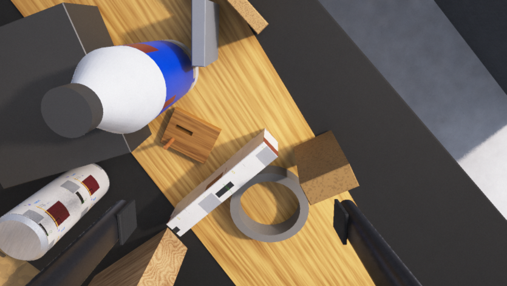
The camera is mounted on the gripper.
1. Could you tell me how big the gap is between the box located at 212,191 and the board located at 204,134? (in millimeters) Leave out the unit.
17
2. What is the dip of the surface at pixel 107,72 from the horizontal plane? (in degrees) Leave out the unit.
64
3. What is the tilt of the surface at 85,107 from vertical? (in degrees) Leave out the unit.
90
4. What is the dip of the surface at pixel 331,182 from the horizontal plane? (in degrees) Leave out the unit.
0
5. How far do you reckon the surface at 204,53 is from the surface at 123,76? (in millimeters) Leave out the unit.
94
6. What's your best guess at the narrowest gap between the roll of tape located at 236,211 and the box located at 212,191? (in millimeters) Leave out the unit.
4
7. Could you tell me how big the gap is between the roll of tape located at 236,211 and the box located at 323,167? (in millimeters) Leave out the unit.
17
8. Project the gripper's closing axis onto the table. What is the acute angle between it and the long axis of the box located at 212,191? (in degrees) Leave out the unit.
43
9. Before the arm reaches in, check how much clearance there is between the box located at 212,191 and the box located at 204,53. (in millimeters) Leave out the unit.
96
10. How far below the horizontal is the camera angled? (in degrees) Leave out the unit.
70
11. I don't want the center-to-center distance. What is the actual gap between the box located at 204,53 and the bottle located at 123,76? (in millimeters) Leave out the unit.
12
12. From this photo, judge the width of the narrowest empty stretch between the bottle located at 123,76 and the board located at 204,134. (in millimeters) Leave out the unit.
12
